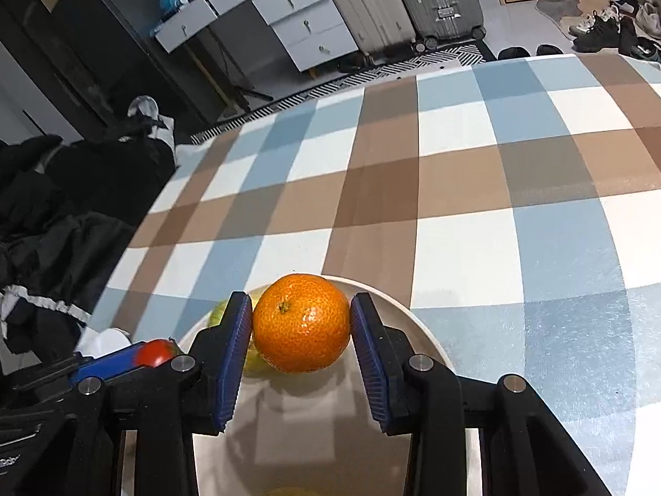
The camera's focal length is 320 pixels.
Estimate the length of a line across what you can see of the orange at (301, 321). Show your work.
Real size ≈ 4.1 cm
Edges: (299, 374), (304, 273)
Apparent size = √((304 - 299)² + (374 - 273)²) = 101 px
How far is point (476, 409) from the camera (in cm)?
6.1
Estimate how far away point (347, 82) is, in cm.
156.7
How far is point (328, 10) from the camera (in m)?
1.353
